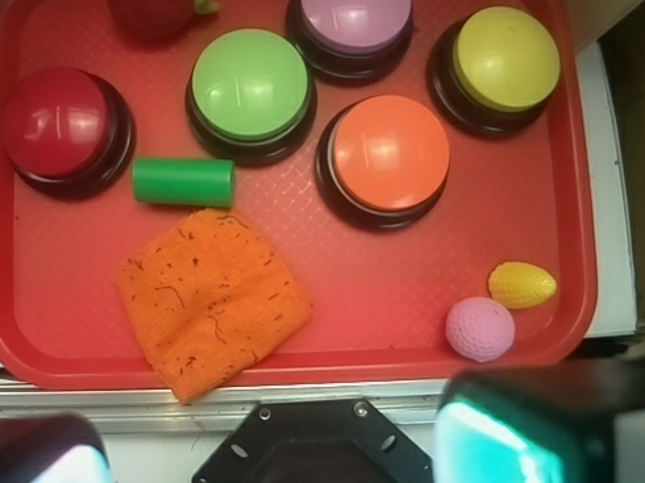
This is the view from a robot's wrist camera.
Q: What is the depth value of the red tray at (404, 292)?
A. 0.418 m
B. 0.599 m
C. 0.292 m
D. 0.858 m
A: C
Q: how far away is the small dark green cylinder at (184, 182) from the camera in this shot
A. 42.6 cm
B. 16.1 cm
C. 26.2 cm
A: C
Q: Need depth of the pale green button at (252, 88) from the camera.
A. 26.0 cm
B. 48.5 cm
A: A
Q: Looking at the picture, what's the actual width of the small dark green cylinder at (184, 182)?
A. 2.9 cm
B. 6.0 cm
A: A
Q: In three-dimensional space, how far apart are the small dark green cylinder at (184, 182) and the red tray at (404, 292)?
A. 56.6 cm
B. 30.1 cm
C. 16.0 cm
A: C
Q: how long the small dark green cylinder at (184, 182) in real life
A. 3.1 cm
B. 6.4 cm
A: B
